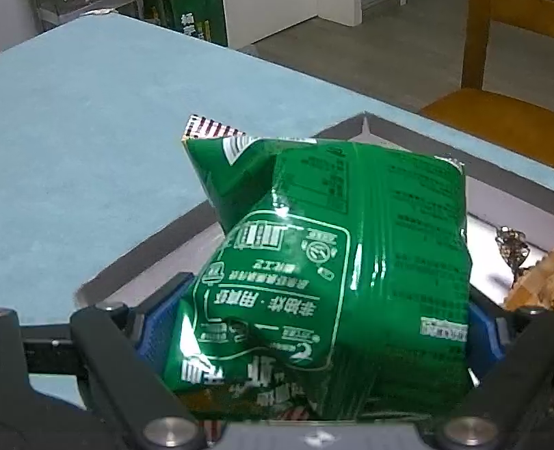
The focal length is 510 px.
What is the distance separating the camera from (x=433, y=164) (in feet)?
0.49

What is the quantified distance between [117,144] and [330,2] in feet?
7.06

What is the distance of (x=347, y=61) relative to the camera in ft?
6.53

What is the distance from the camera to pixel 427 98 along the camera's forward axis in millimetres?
1758

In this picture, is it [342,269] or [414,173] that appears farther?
[414,173]

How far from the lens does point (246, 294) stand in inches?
4.70

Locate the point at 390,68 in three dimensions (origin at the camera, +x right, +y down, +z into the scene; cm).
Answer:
(44.8, -61.8, 192.7)

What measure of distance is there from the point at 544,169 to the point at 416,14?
233.6 cm

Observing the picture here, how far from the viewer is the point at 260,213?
0.13m

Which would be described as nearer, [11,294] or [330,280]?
[330,280]

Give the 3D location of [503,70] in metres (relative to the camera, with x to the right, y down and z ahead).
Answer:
(0.927, -0.618, 1.872)

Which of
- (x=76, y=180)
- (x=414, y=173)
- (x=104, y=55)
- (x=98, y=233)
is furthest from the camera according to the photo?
(x=104, y=55)

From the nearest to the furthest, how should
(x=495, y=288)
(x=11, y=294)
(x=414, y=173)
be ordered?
(x=414, y=173) → (x=495, y=288) → (x=11, y=294)

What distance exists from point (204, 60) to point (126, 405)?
0.42 meters

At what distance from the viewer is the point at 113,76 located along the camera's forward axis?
0.45 metres

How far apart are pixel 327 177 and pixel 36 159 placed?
0.30 m

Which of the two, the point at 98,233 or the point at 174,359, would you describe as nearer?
the point at 174,359

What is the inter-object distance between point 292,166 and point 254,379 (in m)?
0.06

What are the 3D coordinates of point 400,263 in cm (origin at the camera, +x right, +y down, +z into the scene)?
(3.0, 1.0, 12.3)

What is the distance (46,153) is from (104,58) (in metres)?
0.16

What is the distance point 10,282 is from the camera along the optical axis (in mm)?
269

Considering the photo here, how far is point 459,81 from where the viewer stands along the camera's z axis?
1.83 metres

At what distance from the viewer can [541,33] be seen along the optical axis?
2.749 feet
